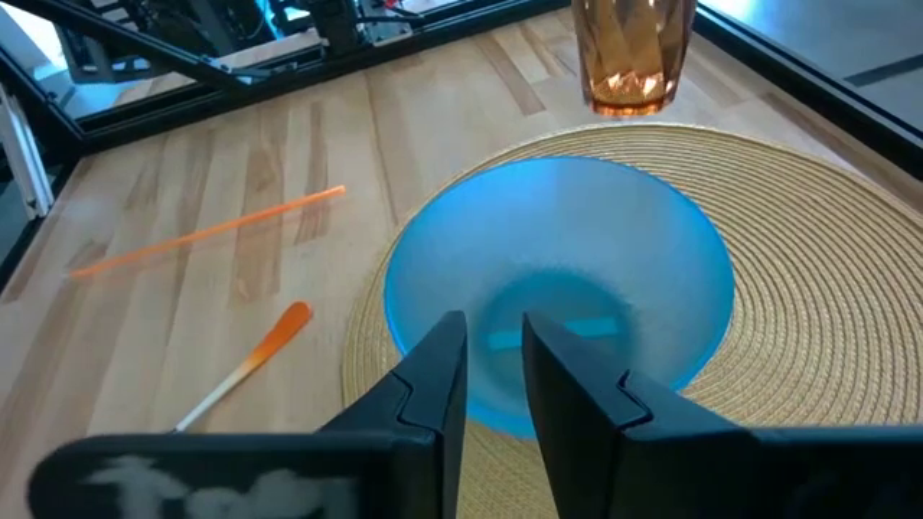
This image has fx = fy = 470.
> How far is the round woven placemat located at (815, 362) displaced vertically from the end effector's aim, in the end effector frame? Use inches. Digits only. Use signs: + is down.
+3.3
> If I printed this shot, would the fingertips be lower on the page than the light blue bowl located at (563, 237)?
yes
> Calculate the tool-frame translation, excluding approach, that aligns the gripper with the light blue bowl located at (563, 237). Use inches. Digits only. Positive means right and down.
+2.3, +1.6
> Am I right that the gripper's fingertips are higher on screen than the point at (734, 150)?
no
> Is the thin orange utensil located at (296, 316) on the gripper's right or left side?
left
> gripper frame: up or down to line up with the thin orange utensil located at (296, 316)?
down
